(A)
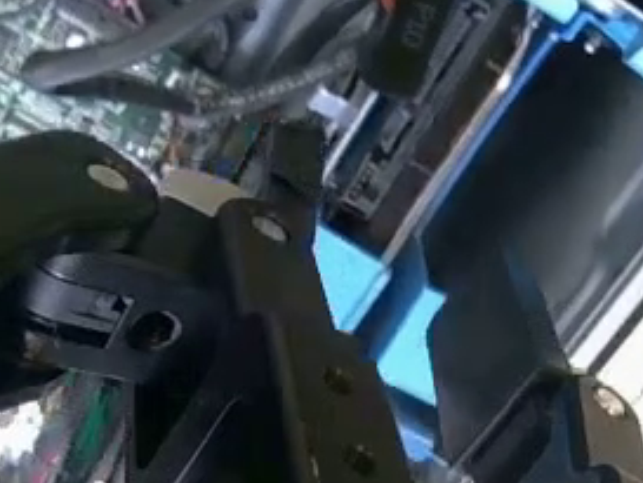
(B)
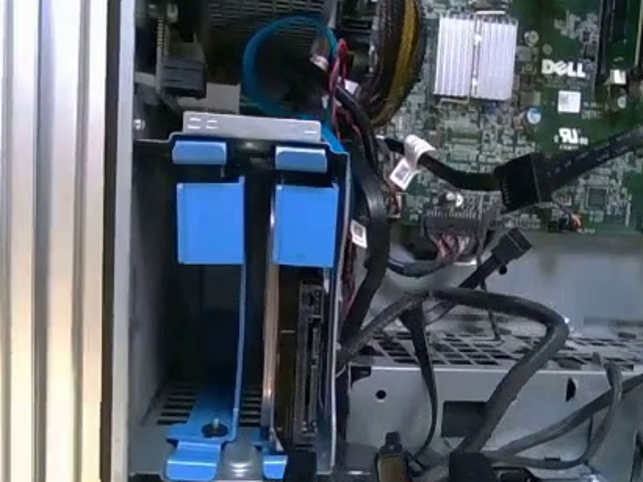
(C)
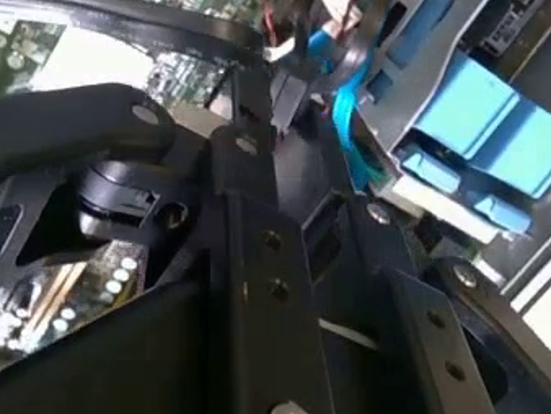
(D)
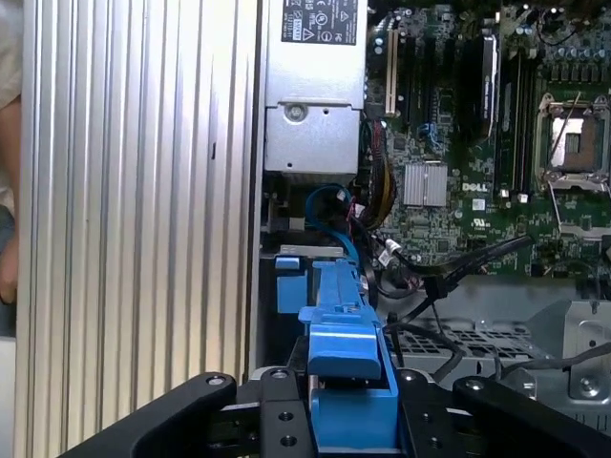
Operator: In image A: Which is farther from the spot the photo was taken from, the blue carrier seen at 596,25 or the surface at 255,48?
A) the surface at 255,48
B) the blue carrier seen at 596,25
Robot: A
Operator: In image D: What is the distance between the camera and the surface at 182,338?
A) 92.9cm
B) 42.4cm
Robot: B
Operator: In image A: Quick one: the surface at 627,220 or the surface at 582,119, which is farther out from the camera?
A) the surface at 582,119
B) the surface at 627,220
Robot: A
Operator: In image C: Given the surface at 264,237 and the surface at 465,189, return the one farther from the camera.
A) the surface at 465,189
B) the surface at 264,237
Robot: A
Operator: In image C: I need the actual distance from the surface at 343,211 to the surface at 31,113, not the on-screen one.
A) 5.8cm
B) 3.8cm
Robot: A
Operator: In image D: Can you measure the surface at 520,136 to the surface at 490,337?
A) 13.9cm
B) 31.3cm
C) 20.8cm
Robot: C
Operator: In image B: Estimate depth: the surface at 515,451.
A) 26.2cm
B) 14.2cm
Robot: A
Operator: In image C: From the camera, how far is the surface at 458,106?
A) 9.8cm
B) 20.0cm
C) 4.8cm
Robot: B
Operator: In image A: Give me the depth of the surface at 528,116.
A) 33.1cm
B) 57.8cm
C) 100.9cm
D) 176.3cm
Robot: A
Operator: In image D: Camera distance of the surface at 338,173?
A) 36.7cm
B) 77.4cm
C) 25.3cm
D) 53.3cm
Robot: C
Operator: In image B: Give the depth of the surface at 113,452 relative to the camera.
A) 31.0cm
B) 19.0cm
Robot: B
